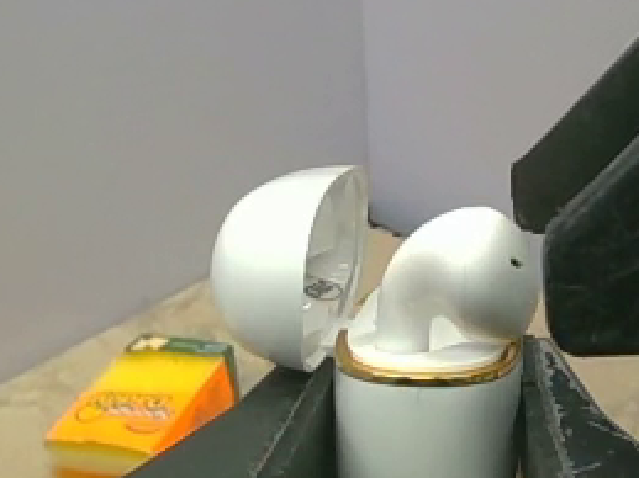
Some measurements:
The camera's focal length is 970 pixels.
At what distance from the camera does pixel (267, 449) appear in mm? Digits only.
97
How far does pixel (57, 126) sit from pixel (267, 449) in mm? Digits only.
651
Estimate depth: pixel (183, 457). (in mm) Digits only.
98
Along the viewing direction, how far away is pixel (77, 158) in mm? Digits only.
735
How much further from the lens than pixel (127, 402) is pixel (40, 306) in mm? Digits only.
125
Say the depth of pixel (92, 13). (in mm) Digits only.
708
